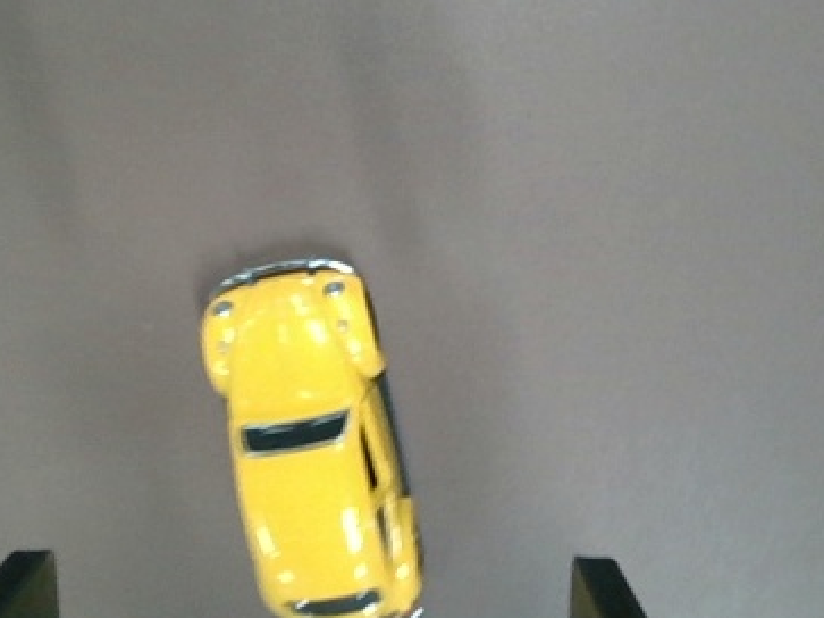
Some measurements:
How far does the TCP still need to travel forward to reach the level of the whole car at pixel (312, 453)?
about 5.9cm
